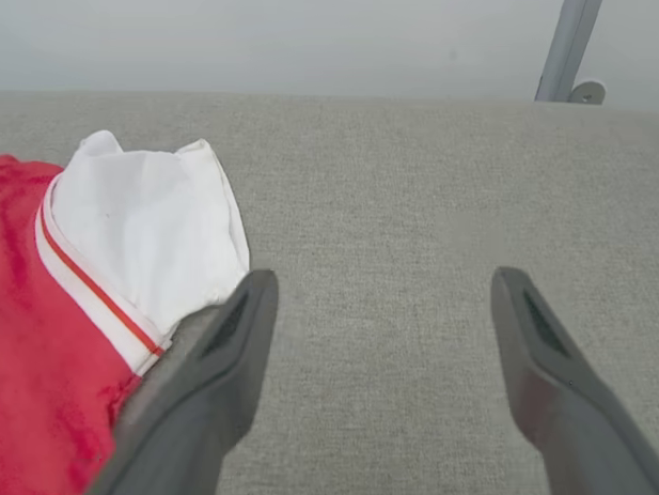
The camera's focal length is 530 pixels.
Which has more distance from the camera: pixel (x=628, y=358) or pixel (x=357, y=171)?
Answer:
pixel (x=357, y=171)
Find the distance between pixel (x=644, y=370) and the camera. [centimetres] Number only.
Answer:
25.3
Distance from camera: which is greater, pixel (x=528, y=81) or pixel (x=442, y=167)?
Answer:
pixel (x=528, y=81)
